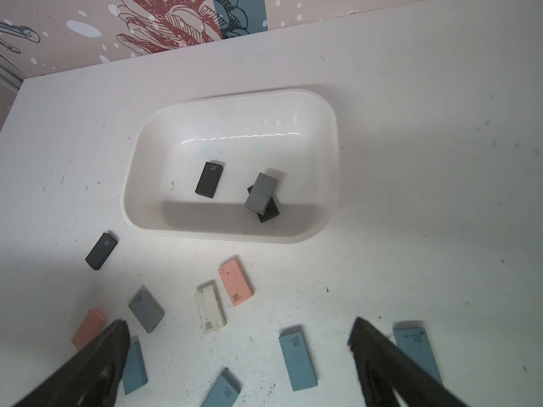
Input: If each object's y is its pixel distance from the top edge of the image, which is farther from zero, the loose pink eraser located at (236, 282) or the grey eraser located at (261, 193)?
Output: the loose pink eraser
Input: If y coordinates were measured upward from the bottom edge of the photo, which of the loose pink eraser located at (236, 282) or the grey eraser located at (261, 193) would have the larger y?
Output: the grey eraser
